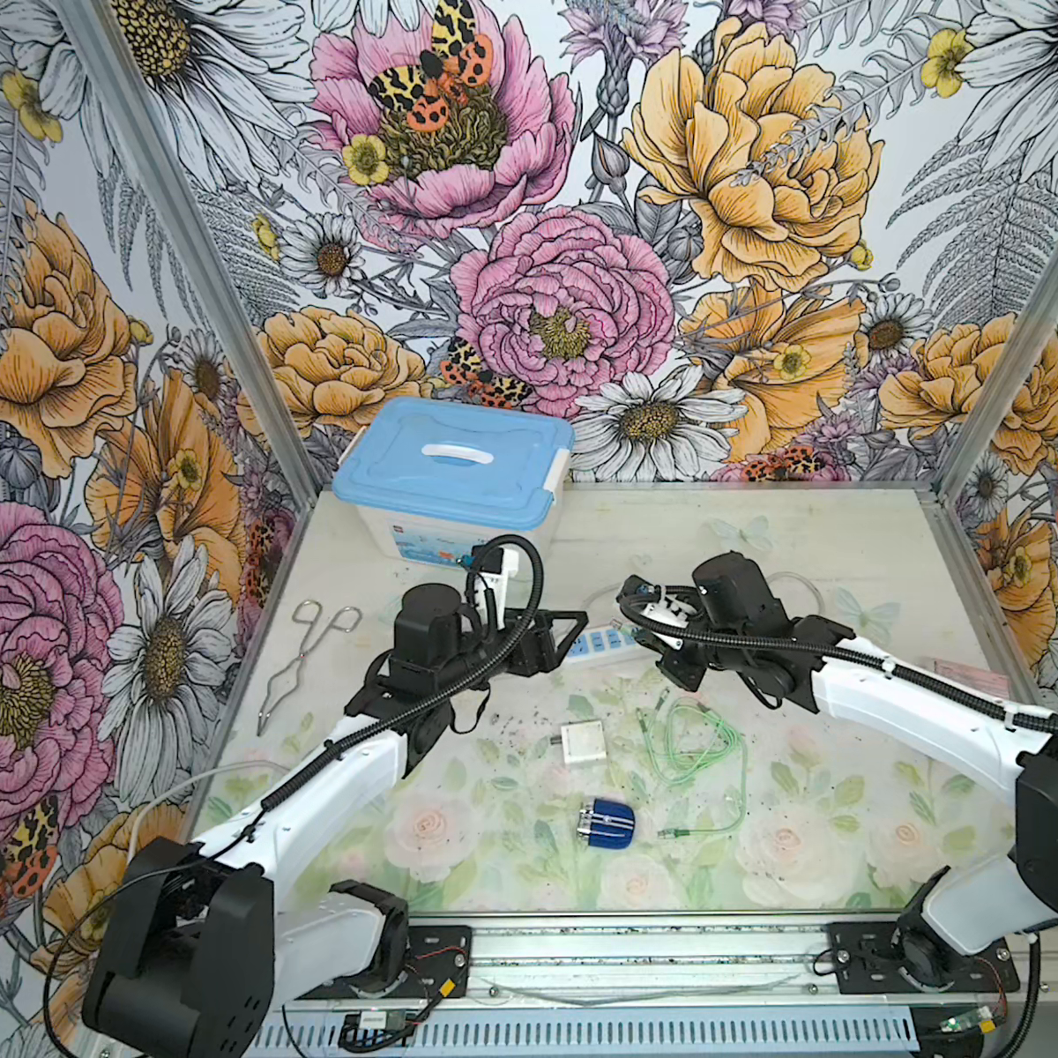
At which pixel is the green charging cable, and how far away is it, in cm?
(684, 739), 92.8 cm
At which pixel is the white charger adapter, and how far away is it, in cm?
(583, 741), 89.1 cm
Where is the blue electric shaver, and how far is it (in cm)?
(603, 823), 82.2 cm
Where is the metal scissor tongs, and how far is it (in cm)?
(309, 611), 106.6 cm
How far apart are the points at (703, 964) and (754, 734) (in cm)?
29.0
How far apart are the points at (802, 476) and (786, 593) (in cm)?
29.7
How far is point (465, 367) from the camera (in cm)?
109.4
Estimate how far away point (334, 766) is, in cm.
53.5
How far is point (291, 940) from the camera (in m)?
0.519
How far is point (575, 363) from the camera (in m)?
1.088
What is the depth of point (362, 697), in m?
0.626
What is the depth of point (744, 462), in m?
1.251
